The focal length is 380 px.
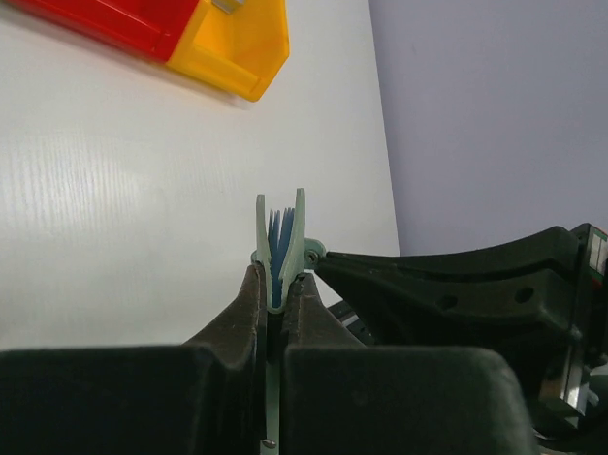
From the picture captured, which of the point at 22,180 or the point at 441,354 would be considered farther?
the point at 22,180

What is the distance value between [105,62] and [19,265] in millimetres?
185

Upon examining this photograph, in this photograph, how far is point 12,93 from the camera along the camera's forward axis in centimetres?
27.4

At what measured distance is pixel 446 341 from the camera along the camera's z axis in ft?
0.58

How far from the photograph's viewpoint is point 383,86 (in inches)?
32.51

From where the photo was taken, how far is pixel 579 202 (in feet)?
2.10

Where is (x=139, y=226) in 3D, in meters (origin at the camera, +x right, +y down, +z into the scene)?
(-0.149, -0.001, 0.343)

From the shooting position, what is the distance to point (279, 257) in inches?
5.57

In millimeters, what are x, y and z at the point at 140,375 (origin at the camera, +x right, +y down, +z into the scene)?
(-14, 12, 32)

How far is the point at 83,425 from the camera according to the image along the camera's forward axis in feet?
0.10

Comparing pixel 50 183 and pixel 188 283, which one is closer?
pixel 50 183

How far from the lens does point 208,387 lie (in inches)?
1.58

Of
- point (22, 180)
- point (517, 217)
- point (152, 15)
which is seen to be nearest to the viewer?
point (22, 180)

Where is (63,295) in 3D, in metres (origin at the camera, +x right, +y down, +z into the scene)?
(-0.184, 0.052, 0.289)

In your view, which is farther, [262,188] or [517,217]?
[517,217]

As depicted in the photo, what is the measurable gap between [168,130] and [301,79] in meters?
0.26

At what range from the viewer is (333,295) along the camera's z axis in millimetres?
591

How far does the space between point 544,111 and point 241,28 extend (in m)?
0.54

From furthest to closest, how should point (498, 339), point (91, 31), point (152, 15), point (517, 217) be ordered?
1. point (517, 217)
2. point (152, 15)
3. point (91, 31)
4. point (498, 339)

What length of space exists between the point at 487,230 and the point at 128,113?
65.7 cm

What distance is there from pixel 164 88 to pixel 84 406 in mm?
397

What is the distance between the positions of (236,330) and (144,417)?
57 millimetres

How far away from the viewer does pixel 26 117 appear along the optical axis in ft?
0.92
